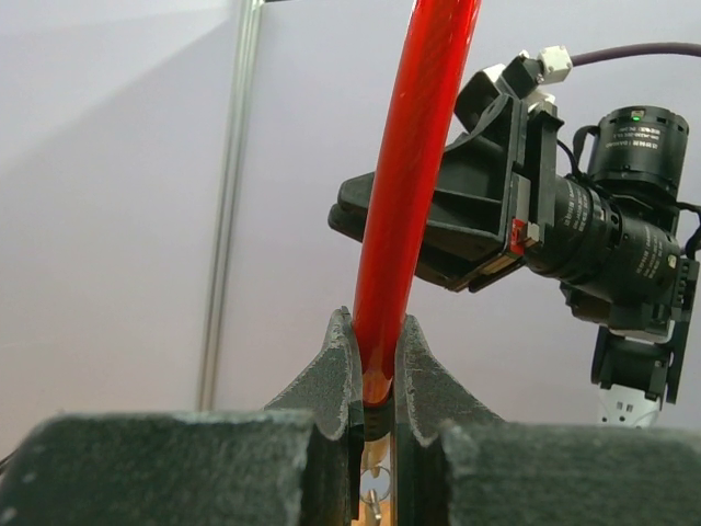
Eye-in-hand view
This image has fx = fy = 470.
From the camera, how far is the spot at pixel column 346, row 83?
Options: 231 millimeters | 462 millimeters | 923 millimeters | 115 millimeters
923 millimeters
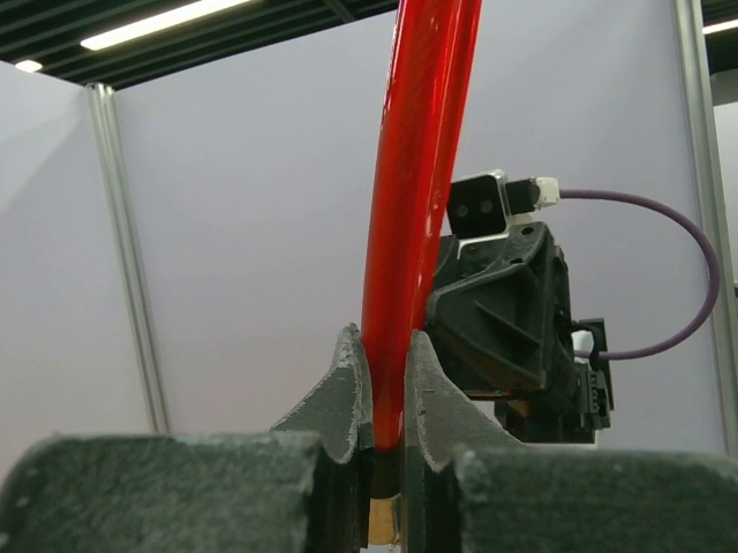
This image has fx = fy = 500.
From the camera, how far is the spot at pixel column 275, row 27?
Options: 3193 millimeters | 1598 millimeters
3193 millimeters
